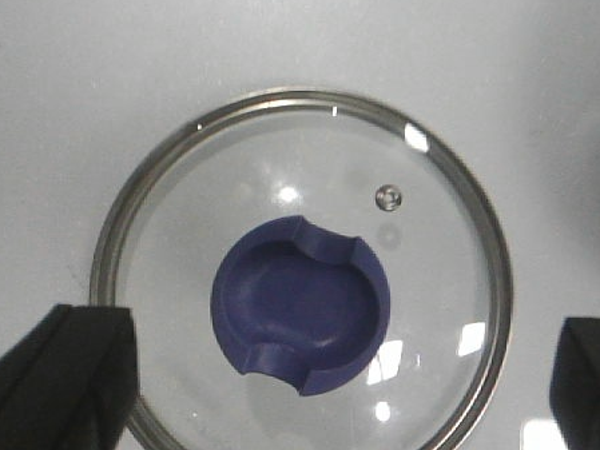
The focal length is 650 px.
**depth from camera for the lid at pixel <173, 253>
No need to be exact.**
11 inches

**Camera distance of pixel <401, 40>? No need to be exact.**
11 inches

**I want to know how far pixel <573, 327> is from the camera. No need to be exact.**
4 inches

